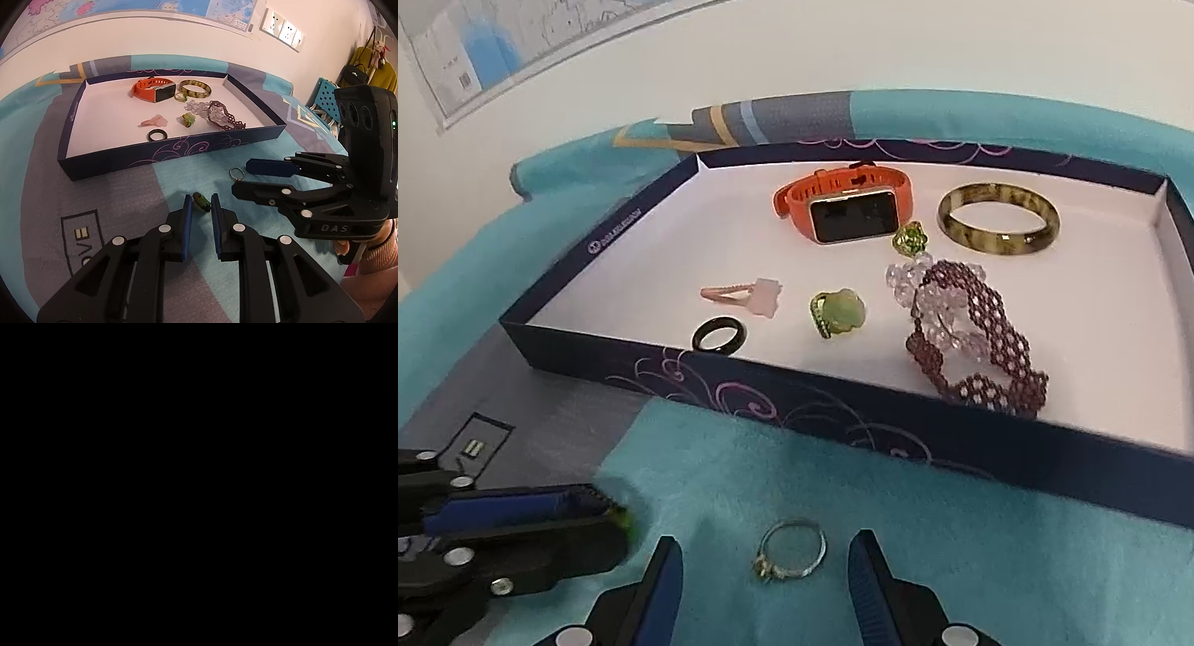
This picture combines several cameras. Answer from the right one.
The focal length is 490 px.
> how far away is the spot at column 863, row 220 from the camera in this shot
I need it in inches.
Somewhere near 9.1 inches.
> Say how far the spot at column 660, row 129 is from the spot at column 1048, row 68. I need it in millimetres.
Somewhere around 319 millimetres.
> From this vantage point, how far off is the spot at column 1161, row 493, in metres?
I'd estimate 0.095 metres.
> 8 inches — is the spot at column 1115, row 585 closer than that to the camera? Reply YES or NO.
YES
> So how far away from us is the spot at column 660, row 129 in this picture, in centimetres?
Its depth is about 40.9 centimetres.
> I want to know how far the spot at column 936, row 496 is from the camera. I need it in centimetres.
The spot at column 936, row 496 sits about 12.8 centimetres away.
